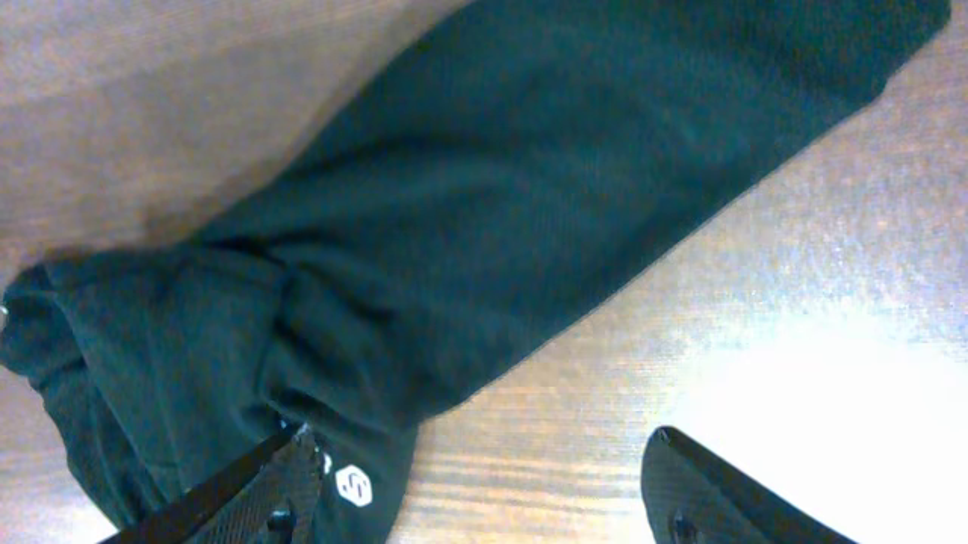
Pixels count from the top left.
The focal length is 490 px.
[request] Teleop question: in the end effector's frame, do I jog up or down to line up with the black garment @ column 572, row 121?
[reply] up
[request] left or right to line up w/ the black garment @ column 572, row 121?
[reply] right
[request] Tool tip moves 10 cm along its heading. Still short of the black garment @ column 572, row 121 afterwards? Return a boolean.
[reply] true
